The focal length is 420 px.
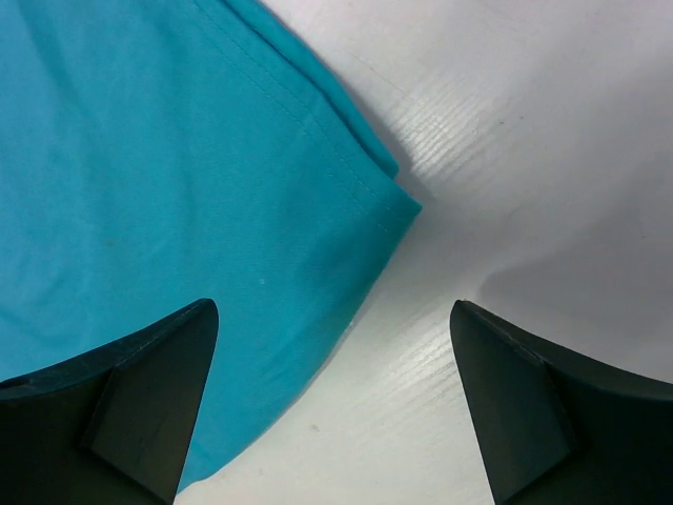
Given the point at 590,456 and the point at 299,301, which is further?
the point at 299,301

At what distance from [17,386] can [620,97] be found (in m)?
0.169

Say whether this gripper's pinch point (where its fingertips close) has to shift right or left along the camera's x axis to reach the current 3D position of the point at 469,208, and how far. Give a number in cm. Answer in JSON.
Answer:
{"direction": "right", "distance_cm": 5.2}

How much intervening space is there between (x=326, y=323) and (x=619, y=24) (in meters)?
0.149

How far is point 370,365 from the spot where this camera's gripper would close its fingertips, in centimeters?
5.2

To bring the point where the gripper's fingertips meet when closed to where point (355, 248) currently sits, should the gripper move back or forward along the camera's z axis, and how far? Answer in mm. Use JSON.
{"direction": "forward", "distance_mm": 23}

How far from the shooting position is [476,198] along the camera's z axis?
0.150 meters

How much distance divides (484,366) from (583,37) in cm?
10.4

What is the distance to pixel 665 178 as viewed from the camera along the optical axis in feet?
0.412

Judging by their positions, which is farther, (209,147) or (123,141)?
(123,141)

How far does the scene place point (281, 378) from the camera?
20.8 cm

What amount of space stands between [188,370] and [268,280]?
0.260 feet

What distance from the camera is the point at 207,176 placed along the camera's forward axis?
0.648 feet

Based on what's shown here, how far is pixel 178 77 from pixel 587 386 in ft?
0.647

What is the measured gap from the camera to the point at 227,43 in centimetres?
17.6

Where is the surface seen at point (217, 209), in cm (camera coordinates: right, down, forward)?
(-5.7, -2.0, 20.0)

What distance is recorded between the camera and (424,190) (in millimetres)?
157

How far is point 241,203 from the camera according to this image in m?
0.193

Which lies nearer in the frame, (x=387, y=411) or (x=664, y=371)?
(x=664, y=371)

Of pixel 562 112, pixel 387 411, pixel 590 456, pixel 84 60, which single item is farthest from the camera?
pixel 84 60

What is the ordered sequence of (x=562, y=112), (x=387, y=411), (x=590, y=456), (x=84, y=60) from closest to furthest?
(x=590, y=456) < (x=562, y=112) < (x=387, y=411) < (x=84, y=60)

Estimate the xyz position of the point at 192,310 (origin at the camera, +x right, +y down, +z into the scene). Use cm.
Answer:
(-4.4, 1.9, 13.0)

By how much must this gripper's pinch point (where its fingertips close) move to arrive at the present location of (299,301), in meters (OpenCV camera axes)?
(-0.013, 0.005, 0.043)

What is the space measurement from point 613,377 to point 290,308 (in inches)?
5.50

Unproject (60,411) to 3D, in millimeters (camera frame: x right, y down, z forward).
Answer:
(-45, 26, 67)

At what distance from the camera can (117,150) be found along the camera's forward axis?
0.717ft

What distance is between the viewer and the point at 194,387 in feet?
0.412
